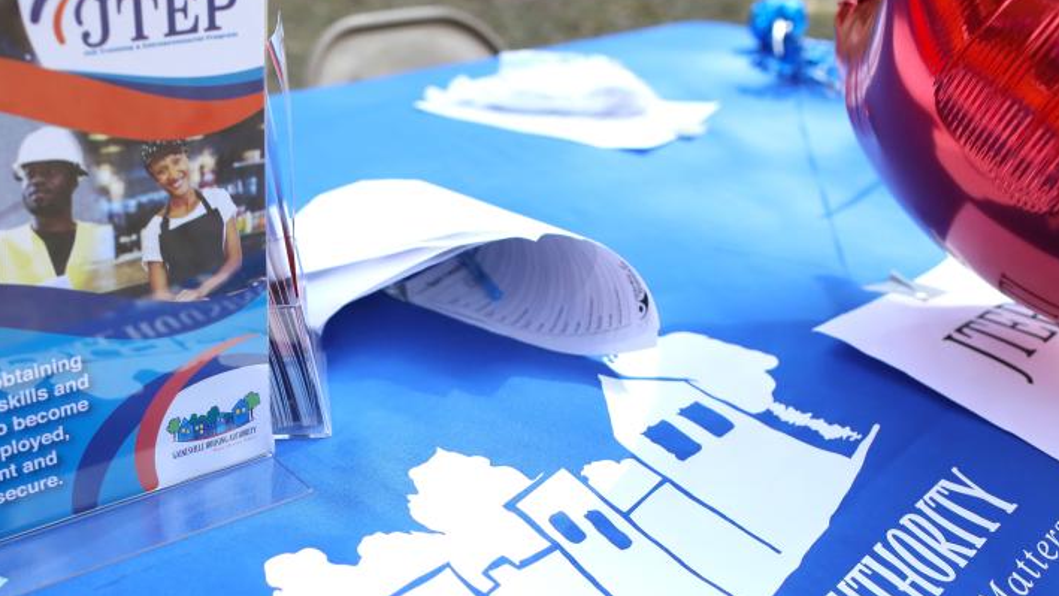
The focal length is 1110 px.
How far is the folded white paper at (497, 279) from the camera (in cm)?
70.2
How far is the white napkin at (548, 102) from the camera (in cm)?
108.3
